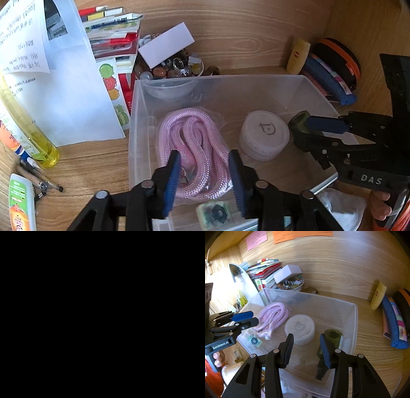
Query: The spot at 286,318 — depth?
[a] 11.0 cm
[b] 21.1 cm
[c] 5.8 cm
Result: b
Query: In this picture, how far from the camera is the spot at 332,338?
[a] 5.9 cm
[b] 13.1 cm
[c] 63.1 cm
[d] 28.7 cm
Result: b
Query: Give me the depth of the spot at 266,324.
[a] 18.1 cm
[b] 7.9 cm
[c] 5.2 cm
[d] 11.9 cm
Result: a
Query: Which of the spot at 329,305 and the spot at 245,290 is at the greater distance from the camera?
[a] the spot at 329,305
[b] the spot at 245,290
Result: b
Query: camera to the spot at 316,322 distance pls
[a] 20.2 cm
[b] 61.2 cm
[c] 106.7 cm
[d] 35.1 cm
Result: a
